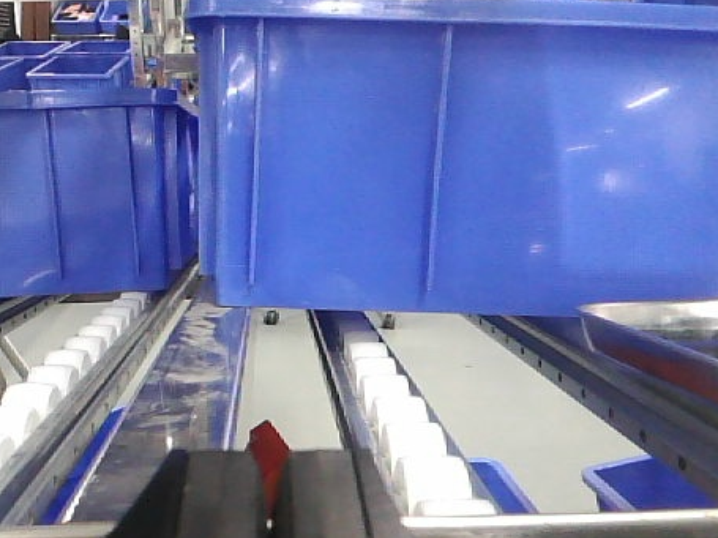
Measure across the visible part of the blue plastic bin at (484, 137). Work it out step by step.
Physical span ≈ 17.6 cm
Edge pixels: (479, 311), (488, 1)
Span in the image = √((488 - 479)² + (311 - 1)²) = 310 px
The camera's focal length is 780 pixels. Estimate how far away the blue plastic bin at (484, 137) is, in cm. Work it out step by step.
Depth = focal length × physical span / span in the image = 780 × 17.6 / 310 = 44.3 cm
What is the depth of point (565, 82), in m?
0.437
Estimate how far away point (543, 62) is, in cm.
43.3
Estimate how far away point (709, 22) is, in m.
0.423
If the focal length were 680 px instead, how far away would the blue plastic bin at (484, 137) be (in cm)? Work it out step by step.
Depth = focal length × physical span / span in the image = 680 × 17.6 / 310 = 38.6 cm
